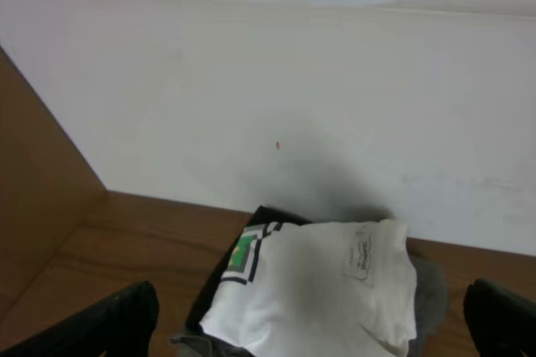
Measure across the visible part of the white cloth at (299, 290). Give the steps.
True size ≈ 21.5 cm
Edges: (217, 290), (415, 290)
Apparent size = 415 - 217 = 198 px
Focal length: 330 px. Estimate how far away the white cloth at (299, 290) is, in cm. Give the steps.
Depth = focal length * true size / apparent size = 330 * 21.5 / 198 = 35.8 cm
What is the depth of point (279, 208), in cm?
54.9
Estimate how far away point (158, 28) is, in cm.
34.3
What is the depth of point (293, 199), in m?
0.52
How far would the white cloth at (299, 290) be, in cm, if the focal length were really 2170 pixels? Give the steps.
Depth = focal length * true size / apparent size = 2170 * 21.5 / 198 = 235.6 cm
